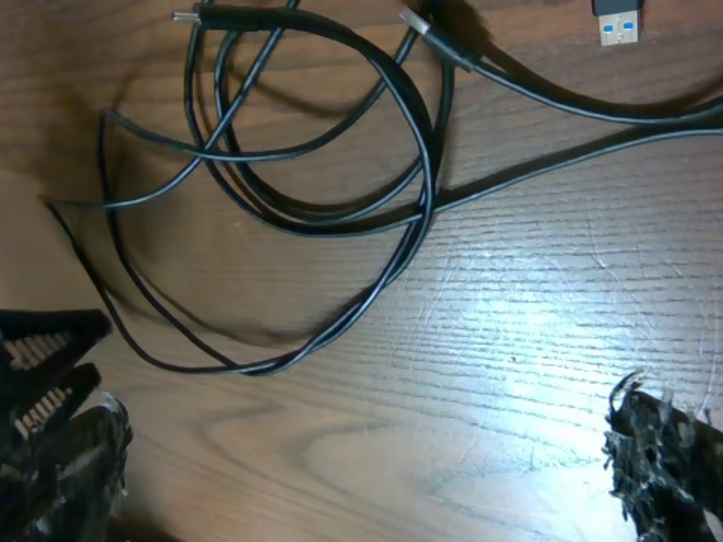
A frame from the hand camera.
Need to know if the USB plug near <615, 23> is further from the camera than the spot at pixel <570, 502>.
no

